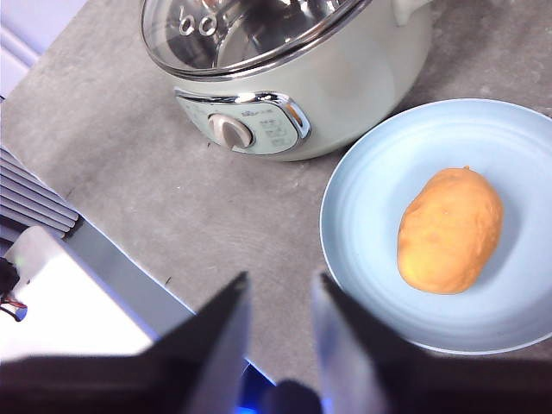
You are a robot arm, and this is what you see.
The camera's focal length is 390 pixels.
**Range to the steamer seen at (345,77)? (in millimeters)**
288 millimeters.

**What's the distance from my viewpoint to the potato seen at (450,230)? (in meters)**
0.249 meters.

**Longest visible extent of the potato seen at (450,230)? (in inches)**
3.5 inches.

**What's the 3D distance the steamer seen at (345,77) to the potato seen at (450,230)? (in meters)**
0.132 meters.

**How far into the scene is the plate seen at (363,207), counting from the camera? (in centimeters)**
33.5 centimeters.

